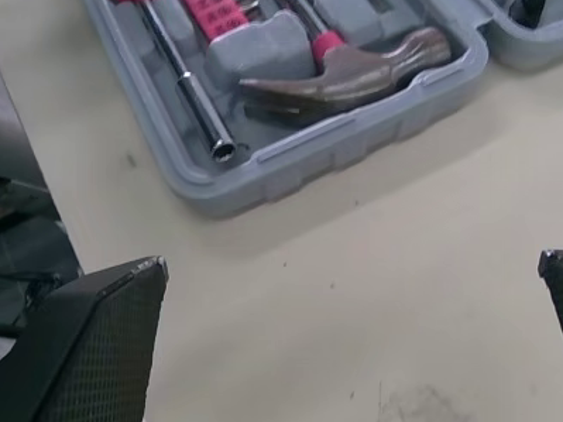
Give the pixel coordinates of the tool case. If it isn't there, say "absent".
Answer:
(313, 158)
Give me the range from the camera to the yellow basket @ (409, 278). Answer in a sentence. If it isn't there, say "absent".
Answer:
absent
